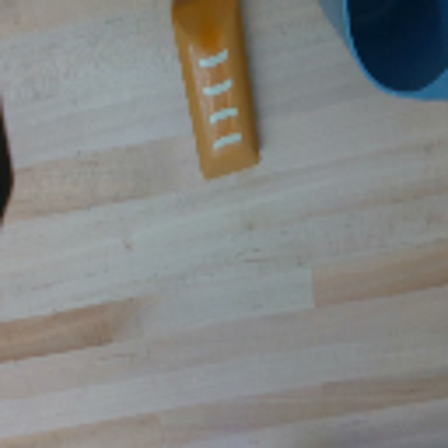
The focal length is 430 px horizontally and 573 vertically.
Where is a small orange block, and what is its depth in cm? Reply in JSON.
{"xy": [208, 33], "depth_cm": 29.6}
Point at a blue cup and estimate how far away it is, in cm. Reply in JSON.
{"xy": [400, 47], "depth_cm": 26.9}
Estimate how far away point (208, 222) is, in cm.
37.9
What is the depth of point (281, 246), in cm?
38.7
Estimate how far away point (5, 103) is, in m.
0.340
